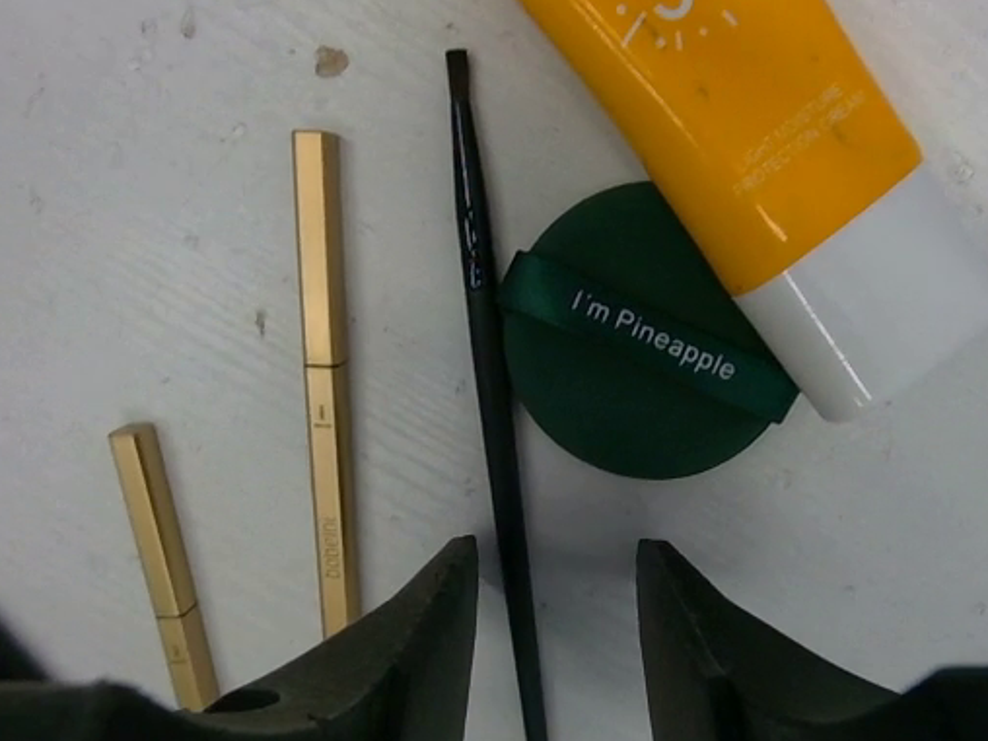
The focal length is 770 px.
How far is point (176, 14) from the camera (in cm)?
12.4
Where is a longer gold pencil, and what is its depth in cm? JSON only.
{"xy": [327, 352], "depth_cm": 13.6}
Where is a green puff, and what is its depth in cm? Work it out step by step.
Position in the image: (613, 401)
Endpoints: (543, 232), (709, 467)
Apparent size = √((709 - 543)² + (467 - 232)²) = 288 px
Actual size ≈ 5.1 cm
Distance from the camera = focal length · actual size / apparent size = 770 · 5.1 / 288 = 13.6 cm
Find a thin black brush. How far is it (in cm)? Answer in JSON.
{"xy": [498, 409], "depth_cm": 14.0}
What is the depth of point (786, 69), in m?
0.107
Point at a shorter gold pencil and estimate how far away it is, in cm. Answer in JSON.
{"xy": [162, 547], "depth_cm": 15.1}
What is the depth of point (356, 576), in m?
0.156
